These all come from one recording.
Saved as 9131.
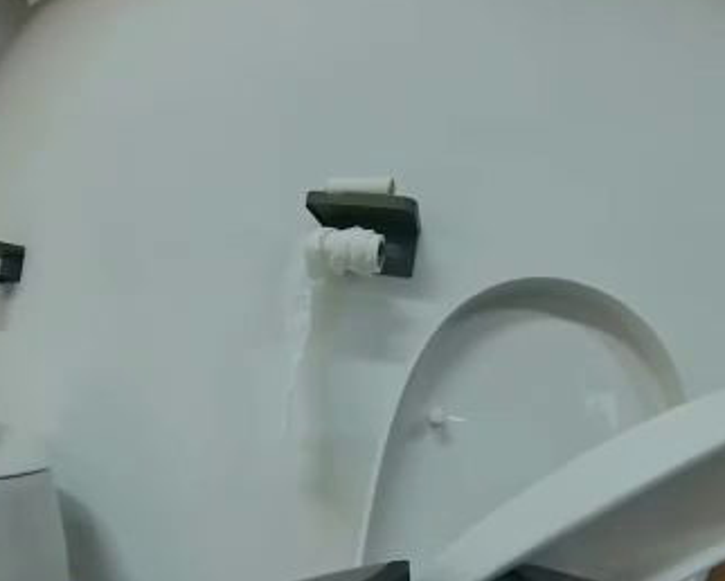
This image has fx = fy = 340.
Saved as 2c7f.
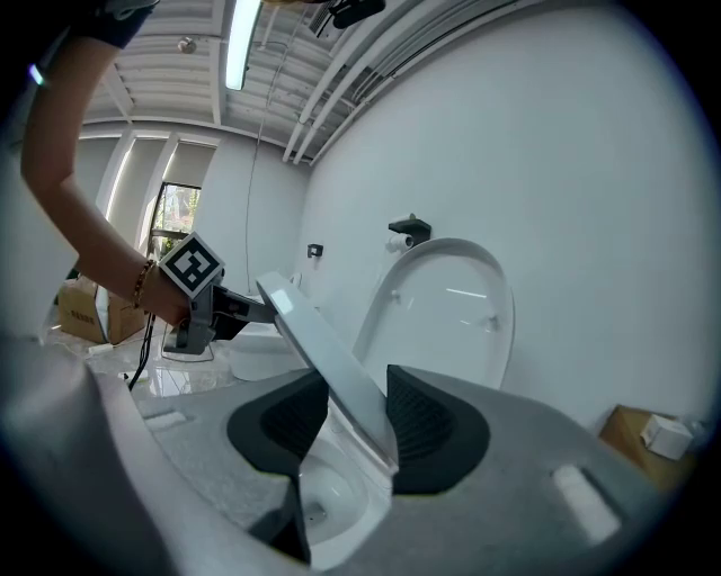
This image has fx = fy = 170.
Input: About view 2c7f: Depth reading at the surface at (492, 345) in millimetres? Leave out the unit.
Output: 266
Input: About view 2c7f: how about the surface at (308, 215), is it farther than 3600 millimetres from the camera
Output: no
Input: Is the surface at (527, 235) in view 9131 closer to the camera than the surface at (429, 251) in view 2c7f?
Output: no
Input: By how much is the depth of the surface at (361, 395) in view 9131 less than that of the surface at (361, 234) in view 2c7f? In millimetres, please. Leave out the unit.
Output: 522
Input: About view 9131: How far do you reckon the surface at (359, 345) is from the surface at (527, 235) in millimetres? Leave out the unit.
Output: 343
